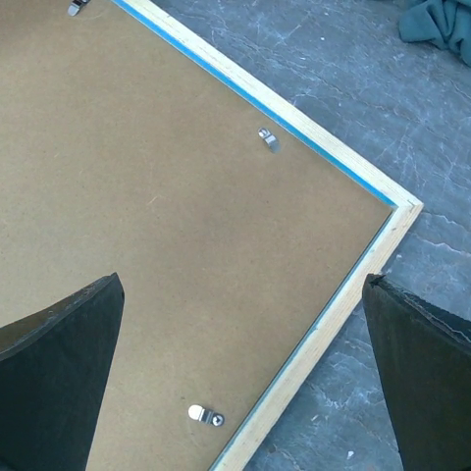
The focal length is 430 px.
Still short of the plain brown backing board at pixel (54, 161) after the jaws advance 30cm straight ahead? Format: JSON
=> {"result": false}
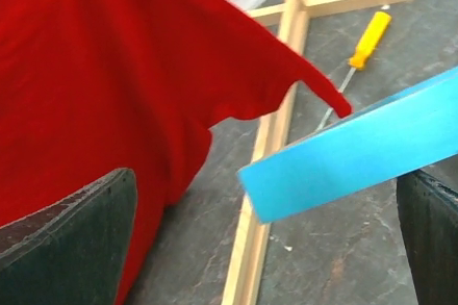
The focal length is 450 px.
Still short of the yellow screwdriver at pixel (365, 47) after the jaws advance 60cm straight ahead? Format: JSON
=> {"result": false}
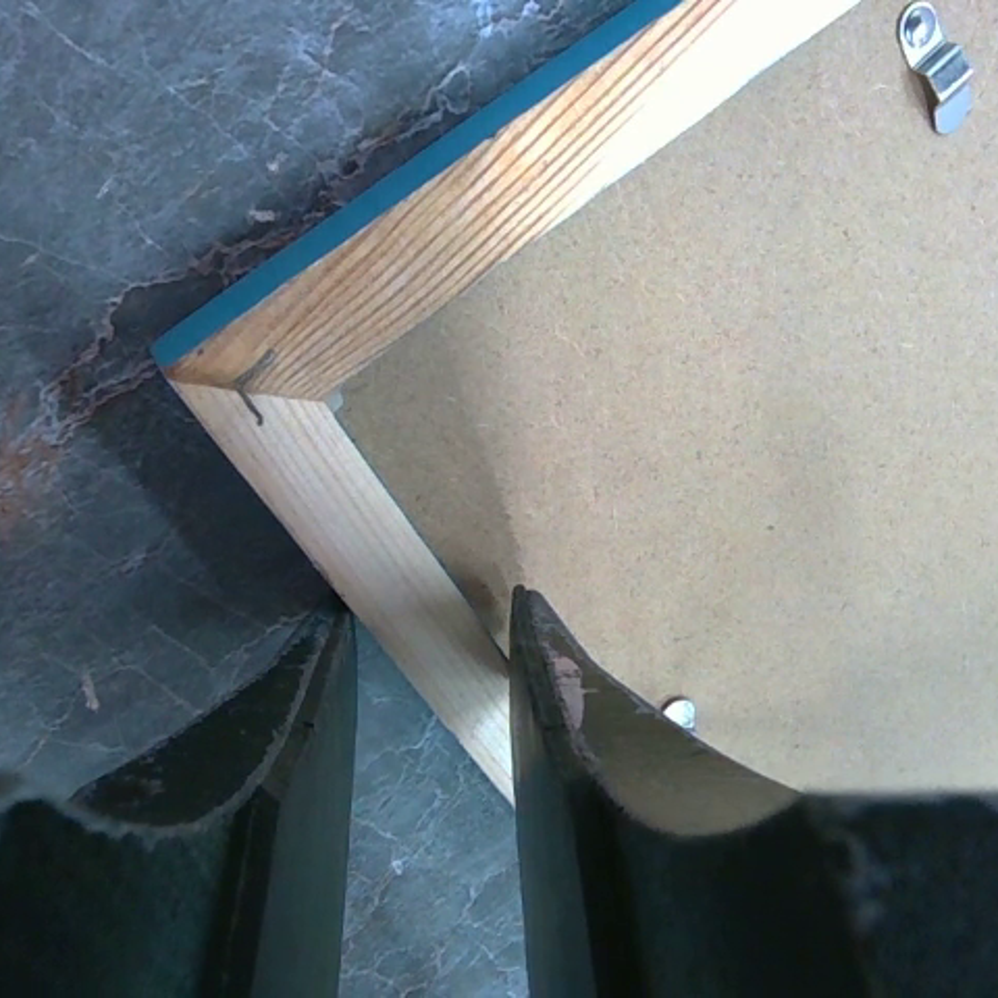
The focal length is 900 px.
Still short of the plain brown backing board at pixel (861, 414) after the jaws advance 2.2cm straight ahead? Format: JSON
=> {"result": true}
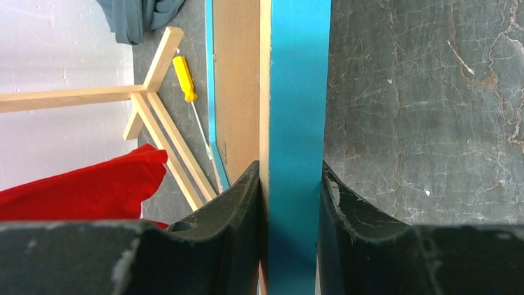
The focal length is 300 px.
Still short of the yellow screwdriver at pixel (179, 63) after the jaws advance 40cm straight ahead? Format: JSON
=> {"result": false}
